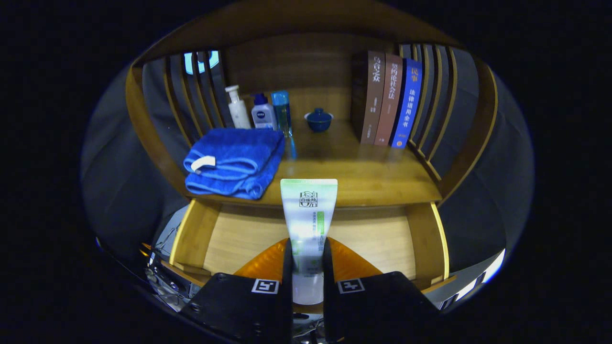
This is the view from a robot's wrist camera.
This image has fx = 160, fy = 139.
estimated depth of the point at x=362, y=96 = 29.3 centimeters
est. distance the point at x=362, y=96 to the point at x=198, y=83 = 39.8 centimeters
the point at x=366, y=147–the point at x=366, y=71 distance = 20.4 centimeters
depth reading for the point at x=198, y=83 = 23.5 centimeters
